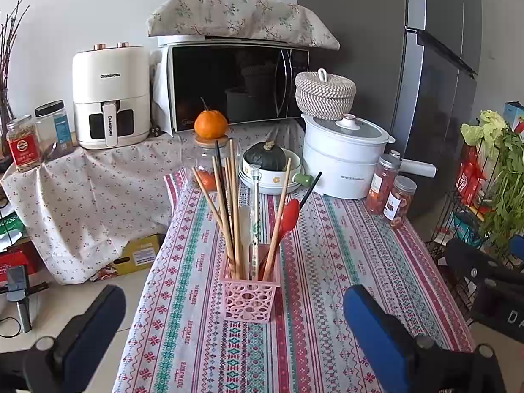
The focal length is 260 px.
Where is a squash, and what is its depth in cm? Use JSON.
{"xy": [266, 155], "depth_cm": 61.3}
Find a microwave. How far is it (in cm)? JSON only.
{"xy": [243, 79], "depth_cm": 67.6}
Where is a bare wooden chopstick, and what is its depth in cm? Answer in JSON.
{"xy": [271, 252], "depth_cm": 34.4}
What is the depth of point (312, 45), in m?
0.651
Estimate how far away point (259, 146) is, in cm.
63.0
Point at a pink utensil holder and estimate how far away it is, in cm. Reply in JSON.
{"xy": [245, 300], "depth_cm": 33.6}
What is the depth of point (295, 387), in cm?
27.8
